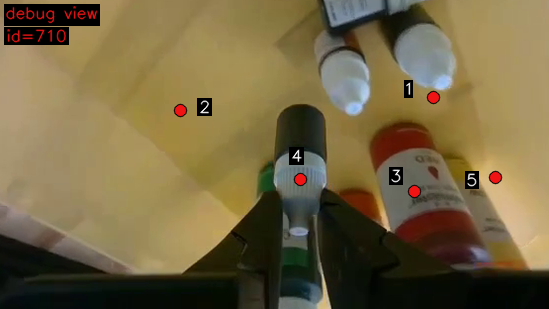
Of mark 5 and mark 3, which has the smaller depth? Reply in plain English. I'd say mark 3.
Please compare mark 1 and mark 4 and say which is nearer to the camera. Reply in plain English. It looks like mark 4 is nearer.
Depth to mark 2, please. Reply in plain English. Somewhere near 0.171 m.
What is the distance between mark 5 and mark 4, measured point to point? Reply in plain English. roughly 0.173 m
